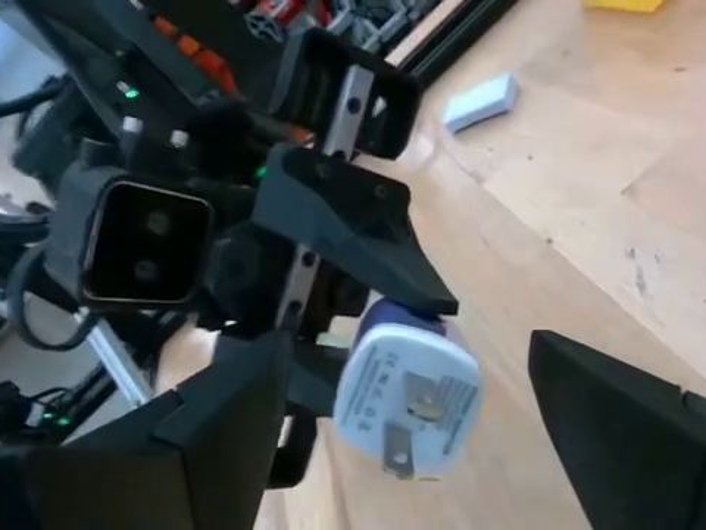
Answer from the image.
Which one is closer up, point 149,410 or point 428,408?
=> Point 149,410 is the nearer one.
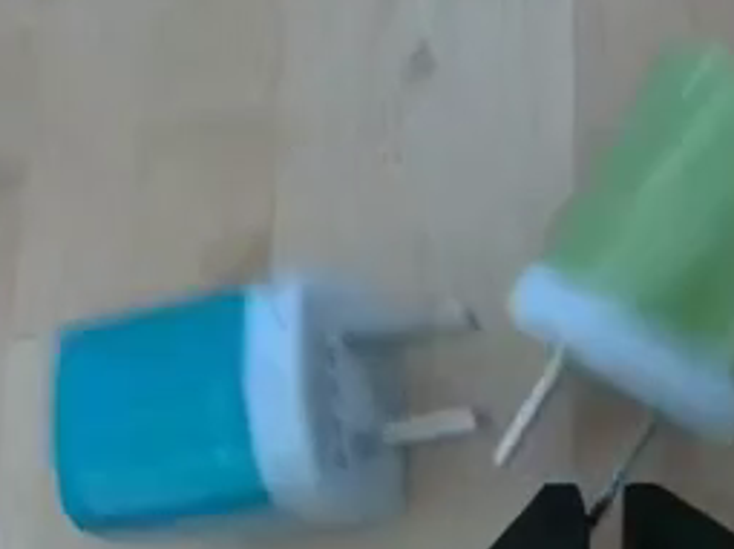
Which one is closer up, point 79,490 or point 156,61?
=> Point 79,490 is the nearer one.
